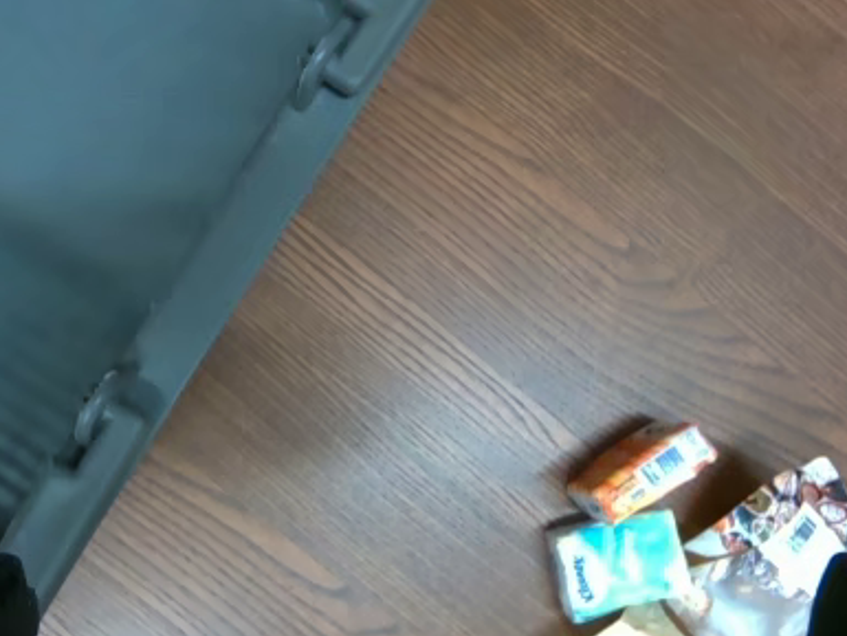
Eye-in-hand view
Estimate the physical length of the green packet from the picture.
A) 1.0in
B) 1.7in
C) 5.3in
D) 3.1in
D
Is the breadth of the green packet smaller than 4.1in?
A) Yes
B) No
A
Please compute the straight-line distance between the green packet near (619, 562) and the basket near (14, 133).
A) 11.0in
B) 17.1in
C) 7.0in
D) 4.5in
B
